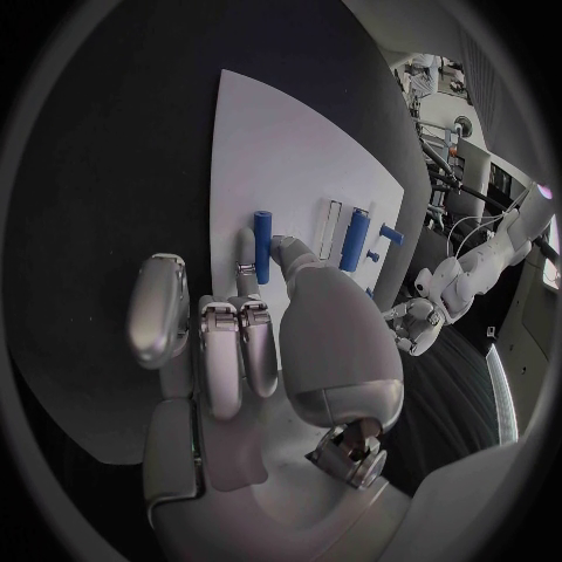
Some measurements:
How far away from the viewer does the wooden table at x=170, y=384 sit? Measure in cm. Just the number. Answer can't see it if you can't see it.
can't see it

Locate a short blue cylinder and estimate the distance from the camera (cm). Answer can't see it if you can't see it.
x=262, y=245, 12.3 cm

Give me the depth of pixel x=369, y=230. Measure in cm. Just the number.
22.0

